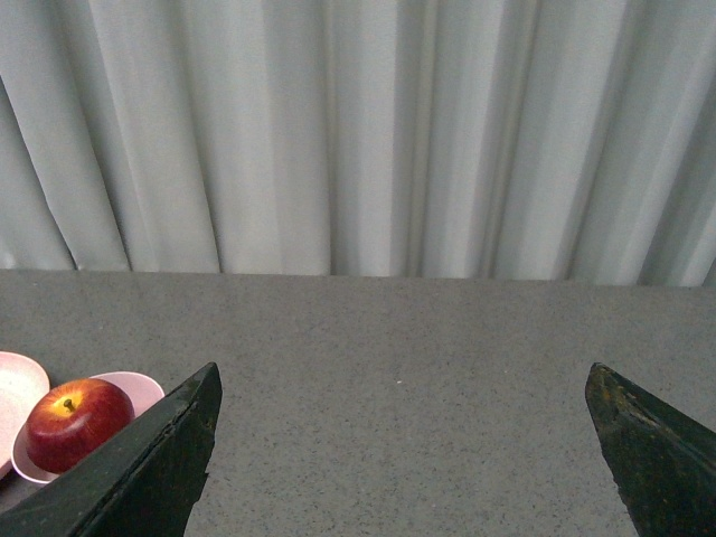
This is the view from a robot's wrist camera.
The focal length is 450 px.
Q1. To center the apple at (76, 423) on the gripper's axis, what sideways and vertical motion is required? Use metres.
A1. left by 0.231, down by 0.207

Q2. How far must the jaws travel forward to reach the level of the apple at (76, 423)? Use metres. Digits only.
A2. 0.166

